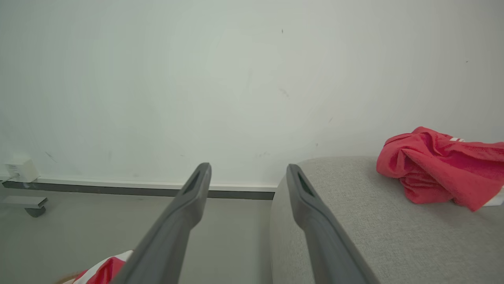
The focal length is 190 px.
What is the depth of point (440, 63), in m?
0.53
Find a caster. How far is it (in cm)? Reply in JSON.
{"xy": [41, 210], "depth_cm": 68.3}
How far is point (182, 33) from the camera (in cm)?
51.9
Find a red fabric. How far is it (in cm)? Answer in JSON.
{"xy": [445, 170], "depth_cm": 22.7}
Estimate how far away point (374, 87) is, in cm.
57.3
